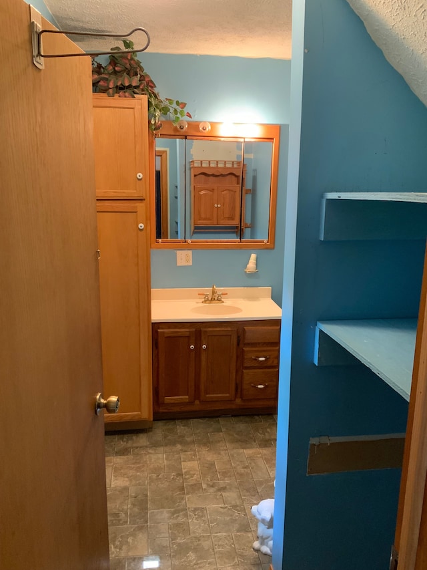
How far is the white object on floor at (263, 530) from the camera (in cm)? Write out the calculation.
Edge pixels: (266, 499), (263, 554)
True span: about 25.7 cm
Span in the image = sqrt((266 - 263)^2 + (554 - 499)^2) = 55 px
Focal length: about 440 px
Distance from the camera = focal length * true span / span in the image = 440 * 25.7 / 55 = 205.6 cm
